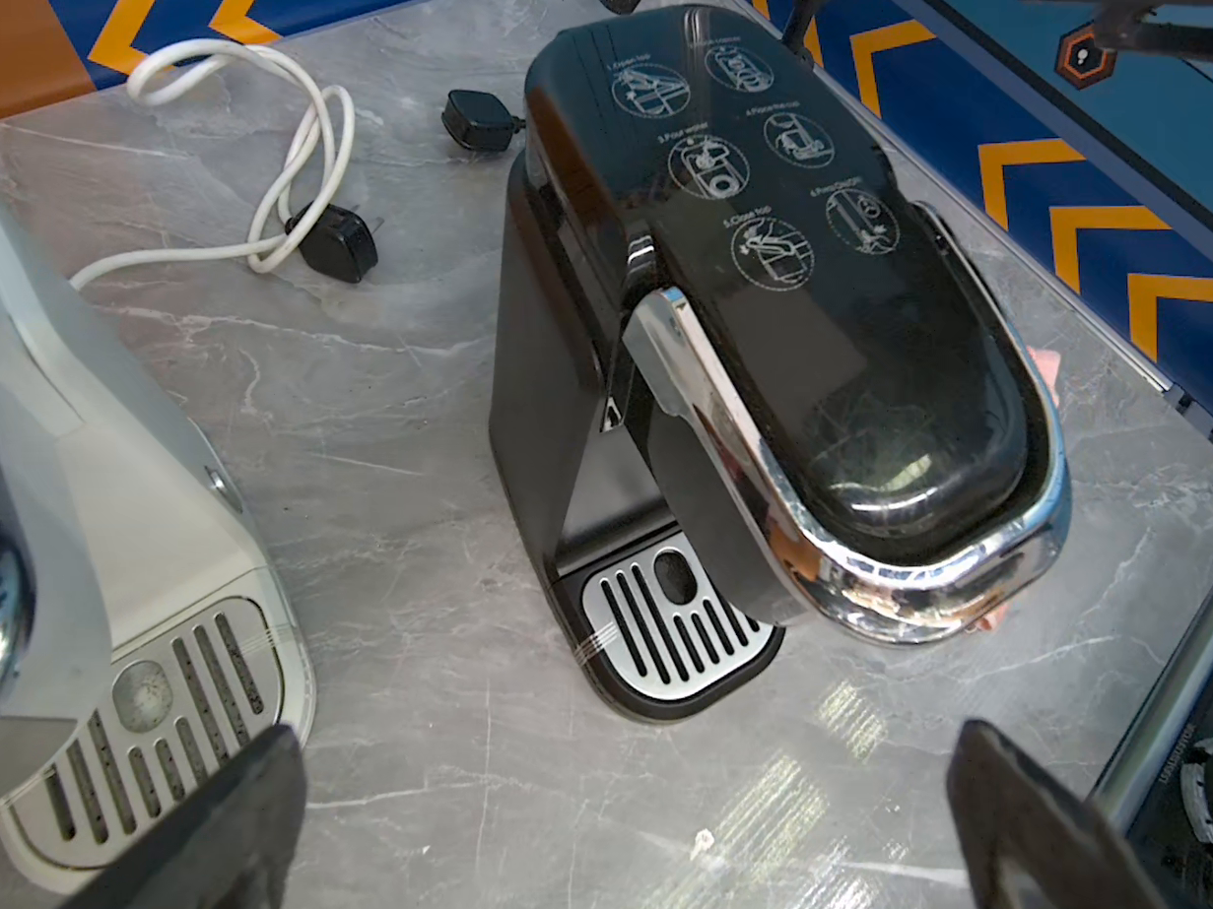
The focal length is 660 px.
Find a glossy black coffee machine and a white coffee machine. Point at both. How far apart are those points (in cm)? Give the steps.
Glossy black coffee machine: pixel (774, 428), depth ≈ 15.5 cm
White coffee machine: pixel (5, 625), depth ≈ 11.7 cm
Gap across the image ≈ 14.7 cm
Depth gap = 15.5 - 11.7 = 3.8 cm
Distance = √(gap across the image² + depth gap²) = √(14.7² + 3.8²) = 15.2 cm
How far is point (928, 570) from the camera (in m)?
0.149
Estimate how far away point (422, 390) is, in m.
0.397
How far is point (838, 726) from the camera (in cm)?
35.1
